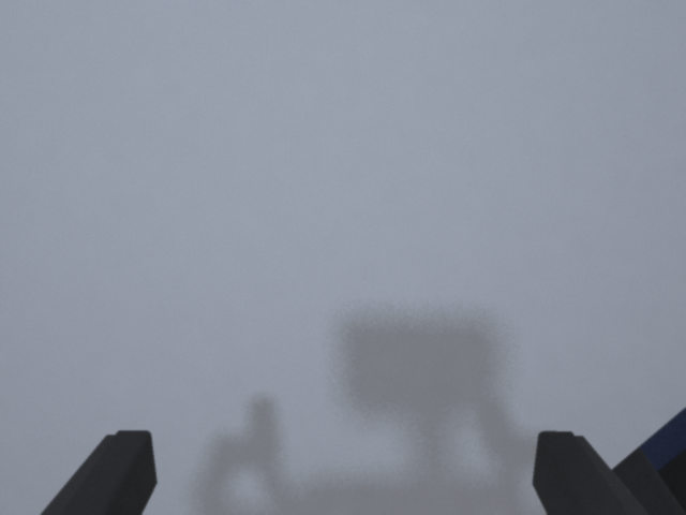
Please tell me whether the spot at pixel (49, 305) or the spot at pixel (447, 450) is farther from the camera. The spot at pixel (447, 450).
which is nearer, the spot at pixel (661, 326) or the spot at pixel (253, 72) The spot at pixel (253, 72).
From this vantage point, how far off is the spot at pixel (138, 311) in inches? 9.6 inches.
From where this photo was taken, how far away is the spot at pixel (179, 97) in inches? 7.9 inches.
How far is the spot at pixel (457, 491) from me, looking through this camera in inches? 12.2 inches.
